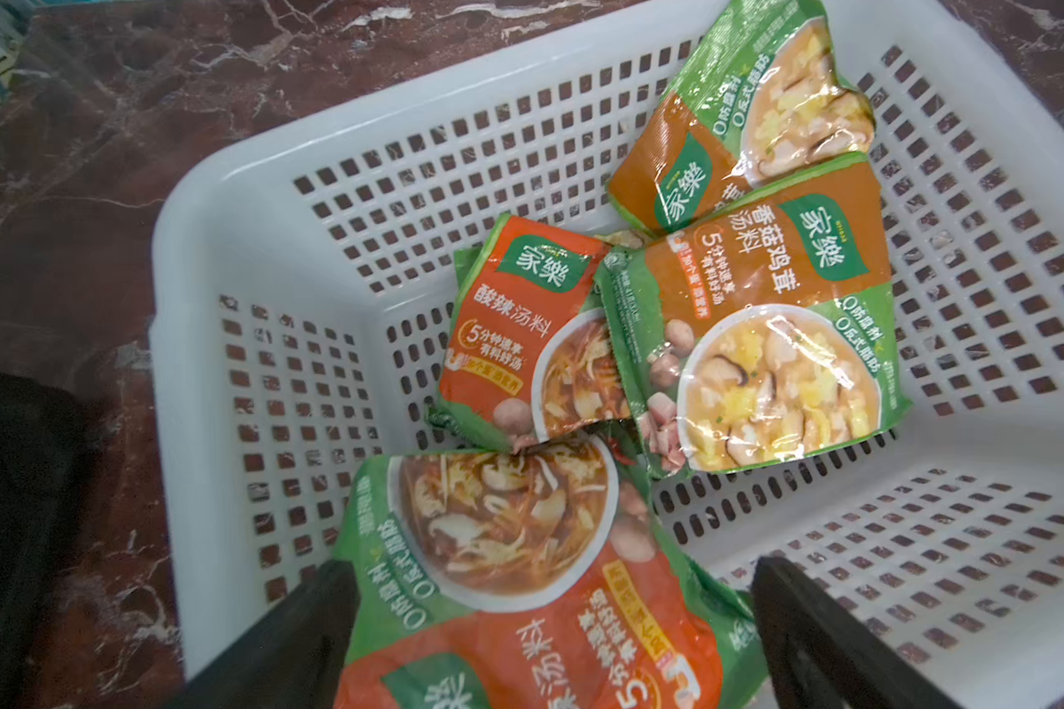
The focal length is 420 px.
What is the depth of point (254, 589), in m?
0.131
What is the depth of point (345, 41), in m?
0.329
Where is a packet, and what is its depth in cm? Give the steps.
Location: (751, 324)
Edges: (617, 364), (889, 287)
Size in pixels = sqrt((889 - 617)^2 + (364 - 287)^2) = 283 px
Actual size ≈ 13.9 cm
Distance from the camera = focal length * actual size / size in pixels = 420 * 13.9 / 283 = 20.6 cm
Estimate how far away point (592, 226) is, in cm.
26.9
